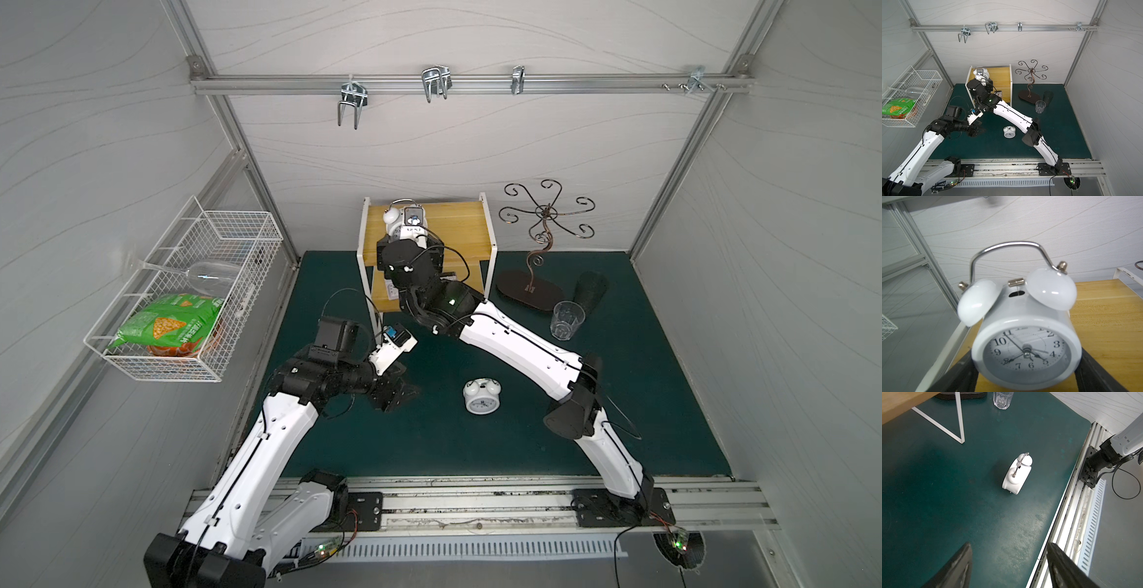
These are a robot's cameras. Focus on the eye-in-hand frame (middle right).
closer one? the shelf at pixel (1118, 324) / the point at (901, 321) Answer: The shelf at pixel (1118, 324).
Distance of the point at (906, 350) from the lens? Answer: ~16.7 inches.
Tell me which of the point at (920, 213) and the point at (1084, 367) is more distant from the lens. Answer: The point at (920, 213).
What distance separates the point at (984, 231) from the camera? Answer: ~15.2 inches.
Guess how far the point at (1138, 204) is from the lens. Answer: ~9.9 inches.
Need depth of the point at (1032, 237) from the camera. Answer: ~14.2 inches.
